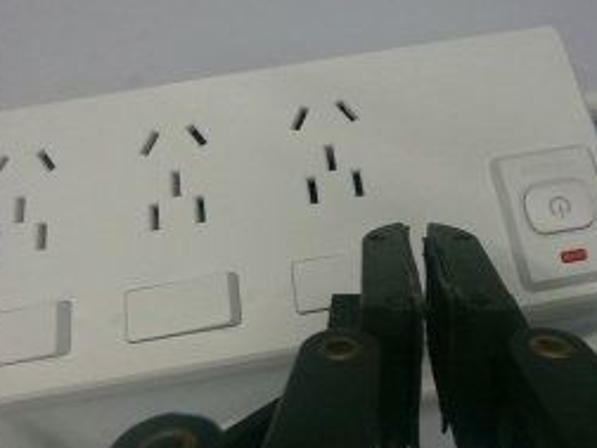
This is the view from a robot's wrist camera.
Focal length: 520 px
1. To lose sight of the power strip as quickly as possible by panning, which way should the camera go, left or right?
Right
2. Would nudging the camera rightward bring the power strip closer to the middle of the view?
No
